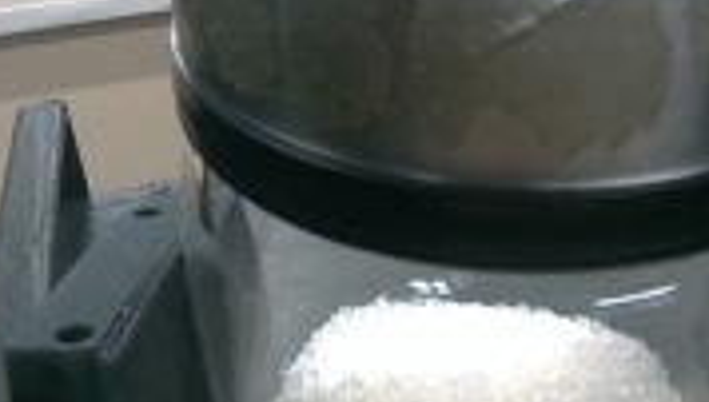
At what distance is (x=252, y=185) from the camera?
0.064 meters

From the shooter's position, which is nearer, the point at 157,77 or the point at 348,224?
the point at 348,224

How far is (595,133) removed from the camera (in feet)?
0.177

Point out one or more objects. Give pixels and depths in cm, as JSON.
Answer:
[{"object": "silver lid", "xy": [491, 65], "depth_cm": 5.2}]

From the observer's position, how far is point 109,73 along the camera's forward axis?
139.9 cm

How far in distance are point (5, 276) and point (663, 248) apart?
0.207m

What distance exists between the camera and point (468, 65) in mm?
52

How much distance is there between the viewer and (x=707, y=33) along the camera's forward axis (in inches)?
2.01

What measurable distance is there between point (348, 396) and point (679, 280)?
27 millimetres

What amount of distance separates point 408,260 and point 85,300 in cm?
3.5

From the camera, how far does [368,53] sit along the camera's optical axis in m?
0.054

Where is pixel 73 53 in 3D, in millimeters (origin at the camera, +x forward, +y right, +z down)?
(1370, -437, -231)

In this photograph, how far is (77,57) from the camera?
1.377m

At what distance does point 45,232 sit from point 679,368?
0.215 meters

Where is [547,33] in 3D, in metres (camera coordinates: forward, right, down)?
(0.051, 0.012, -0.010)

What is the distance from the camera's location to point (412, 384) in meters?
0.067

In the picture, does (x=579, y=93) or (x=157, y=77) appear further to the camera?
(x=157, y=77)

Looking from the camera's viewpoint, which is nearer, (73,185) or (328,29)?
(328,29)
